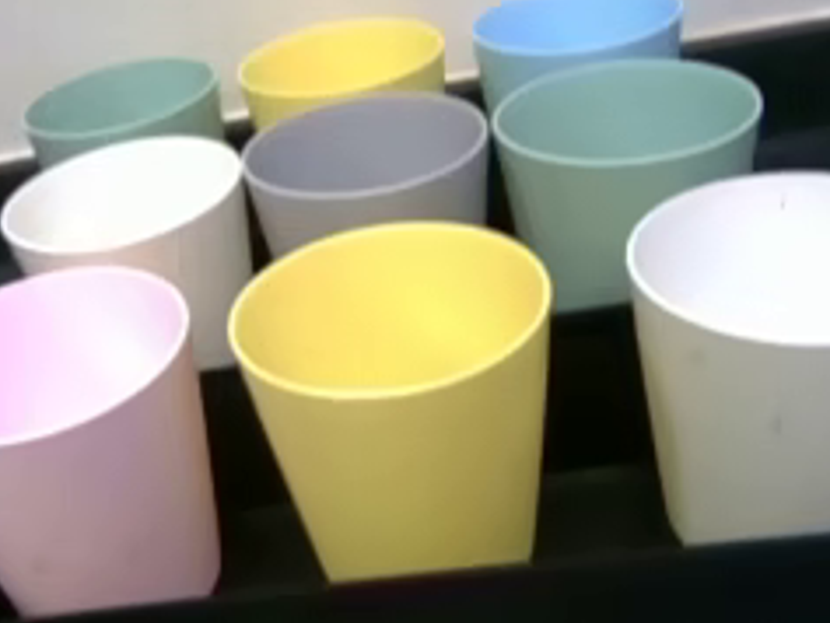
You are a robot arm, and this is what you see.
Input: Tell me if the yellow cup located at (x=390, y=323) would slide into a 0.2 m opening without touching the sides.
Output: yes
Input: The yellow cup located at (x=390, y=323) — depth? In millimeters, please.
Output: roughly 300 mm
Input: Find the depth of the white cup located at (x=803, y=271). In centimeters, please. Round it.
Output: roughly 28 cm
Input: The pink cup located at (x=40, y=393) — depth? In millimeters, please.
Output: roughly 300 mm
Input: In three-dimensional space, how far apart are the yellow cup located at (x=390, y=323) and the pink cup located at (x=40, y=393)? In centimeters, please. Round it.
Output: roughly 9 cm
